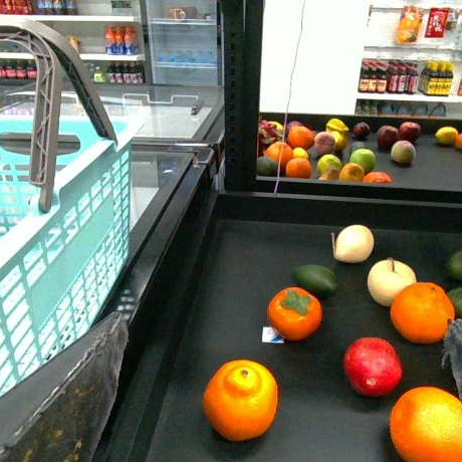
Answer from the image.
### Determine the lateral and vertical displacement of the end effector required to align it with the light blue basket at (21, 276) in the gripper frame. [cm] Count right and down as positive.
-17, 9

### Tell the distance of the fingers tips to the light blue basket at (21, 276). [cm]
25

